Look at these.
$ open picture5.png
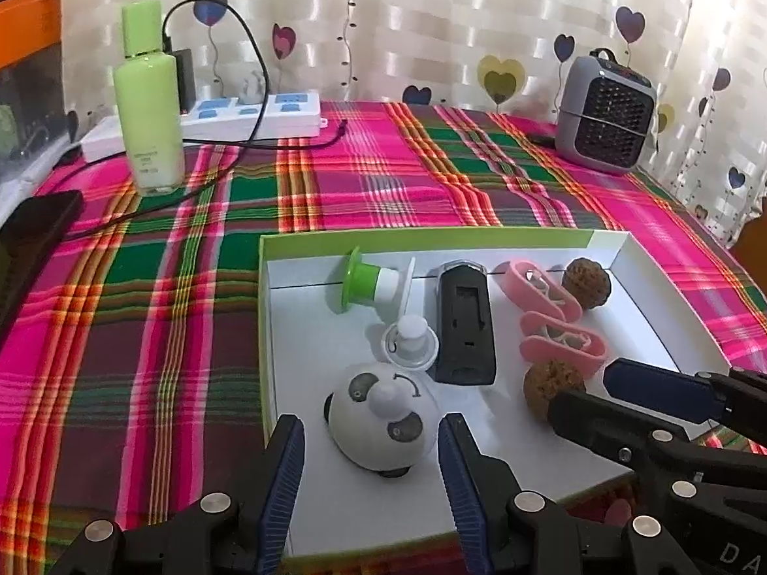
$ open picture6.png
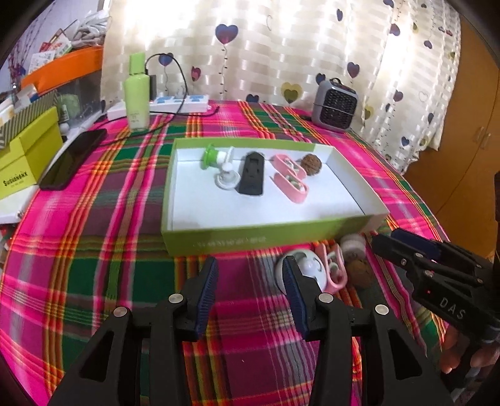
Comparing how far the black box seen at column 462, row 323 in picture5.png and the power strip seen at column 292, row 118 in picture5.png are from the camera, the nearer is the black box.
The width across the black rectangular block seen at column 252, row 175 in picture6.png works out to 24 mm.
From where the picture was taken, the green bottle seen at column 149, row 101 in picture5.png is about 217 mm away.
